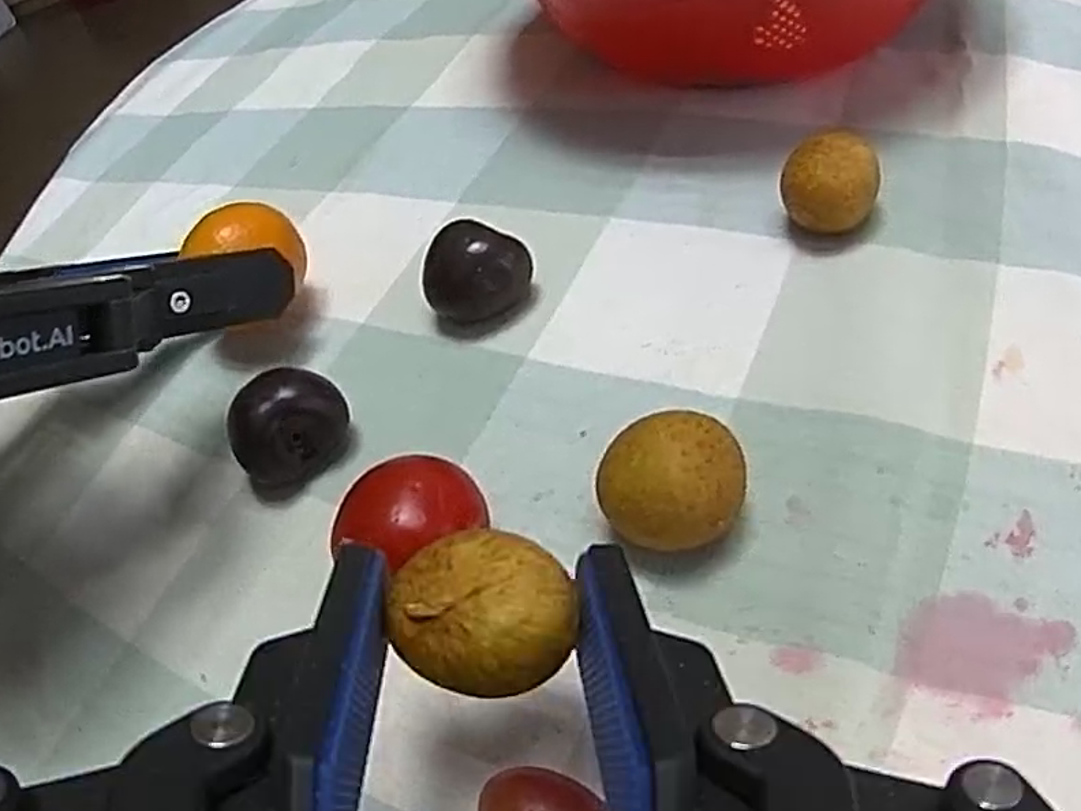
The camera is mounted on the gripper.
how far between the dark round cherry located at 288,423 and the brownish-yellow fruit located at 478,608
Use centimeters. 9.7
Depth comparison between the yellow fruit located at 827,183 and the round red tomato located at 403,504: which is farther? yellow fruit
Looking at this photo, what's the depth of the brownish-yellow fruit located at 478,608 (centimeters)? 10.8
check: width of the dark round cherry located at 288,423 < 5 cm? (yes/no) Yes.
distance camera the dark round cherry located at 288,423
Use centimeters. 19.3
